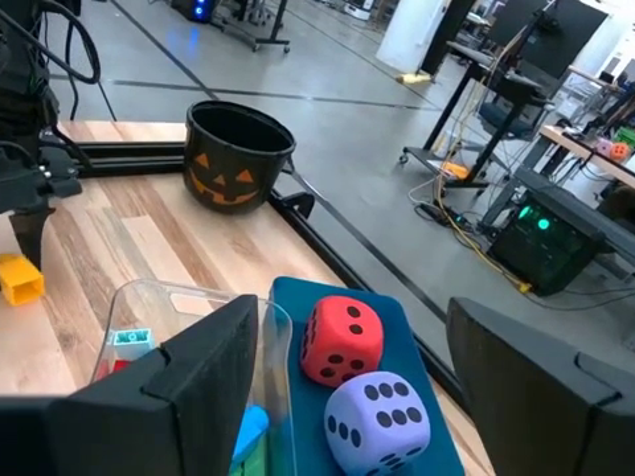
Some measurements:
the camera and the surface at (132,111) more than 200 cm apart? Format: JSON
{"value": true}
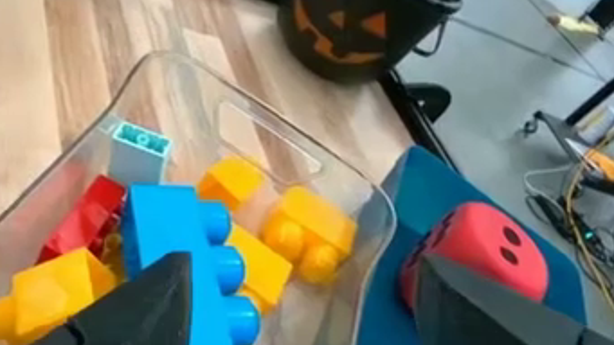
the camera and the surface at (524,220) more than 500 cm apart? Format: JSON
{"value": false}
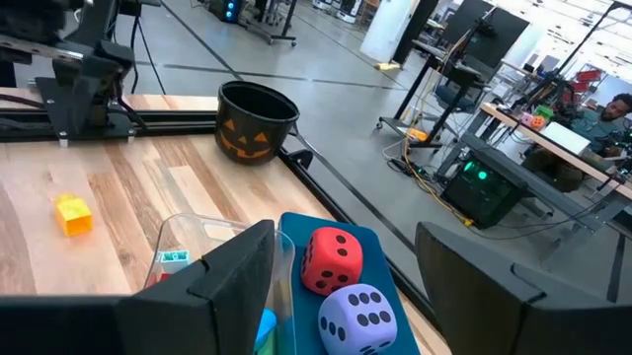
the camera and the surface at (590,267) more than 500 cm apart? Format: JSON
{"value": false}
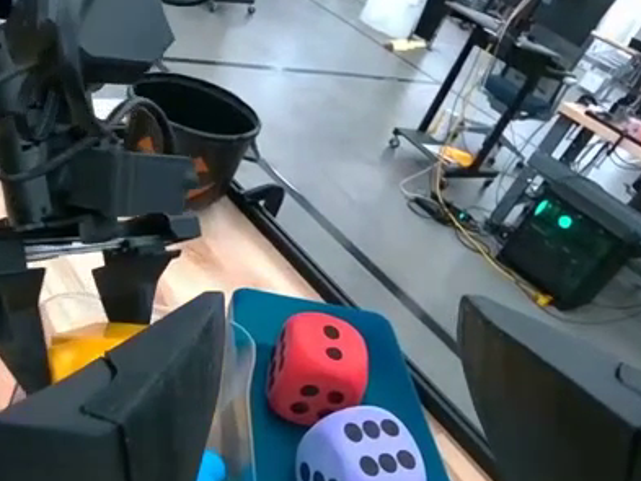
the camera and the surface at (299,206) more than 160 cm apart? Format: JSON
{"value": true}
